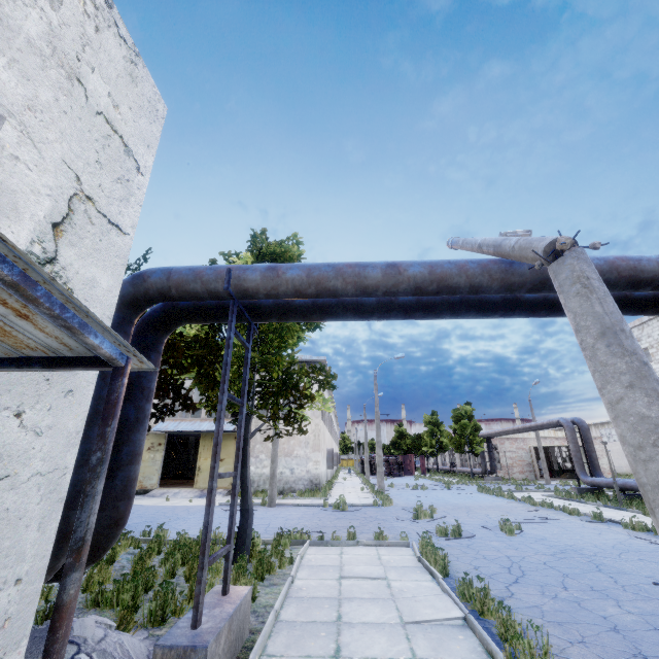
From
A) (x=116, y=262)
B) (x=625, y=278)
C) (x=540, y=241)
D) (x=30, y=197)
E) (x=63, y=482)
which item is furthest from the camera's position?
(x=625, y=278)

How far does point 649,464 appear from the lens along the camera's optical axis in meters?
2.52

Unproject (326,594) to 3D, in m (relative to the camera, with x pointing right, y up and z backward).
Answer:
(-0.05, -5.06, -6.29)

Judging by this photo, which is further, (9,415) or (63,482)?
(63,482)

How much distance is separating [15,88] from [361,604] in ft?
27.5

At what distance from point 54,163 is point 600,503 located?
2763cm

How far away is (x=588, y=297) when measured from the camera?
3.26 metres

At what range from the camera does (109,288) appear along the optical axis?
4.18 meters

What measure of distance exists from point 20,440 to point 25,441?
0.06 meters

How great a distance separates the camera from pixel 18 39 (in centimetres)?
304

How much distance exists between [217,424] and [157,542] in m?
7.57

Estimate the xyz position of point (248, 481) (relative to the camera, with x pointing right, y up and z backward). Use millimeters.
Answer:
(-2171, -4080, -8852)

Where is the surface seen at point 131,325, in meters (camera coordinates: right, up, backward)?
(-3.16, 0.06, -5.25)

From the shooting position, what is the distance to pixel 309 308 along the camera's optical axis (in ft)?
19.6

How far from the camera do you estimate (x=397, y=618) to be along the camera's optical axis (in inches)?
211

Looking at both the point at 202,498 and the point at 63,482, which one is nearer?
the point at 63,482

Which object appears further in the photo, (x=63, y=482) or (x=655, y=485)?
(x=63, y=482)

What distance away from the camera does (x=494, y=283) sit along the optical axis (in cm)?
500

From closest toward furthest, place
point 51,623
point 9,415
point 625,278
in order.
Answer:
point 51,623 < point 9,415 < point 625,278

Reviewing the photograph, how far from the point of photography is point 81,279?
147 inches

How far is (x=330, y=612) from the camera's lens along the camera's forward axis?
5.56m

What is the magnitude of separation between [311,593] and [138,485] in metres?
22.3

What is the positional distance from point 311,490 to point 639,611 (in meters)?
19.3
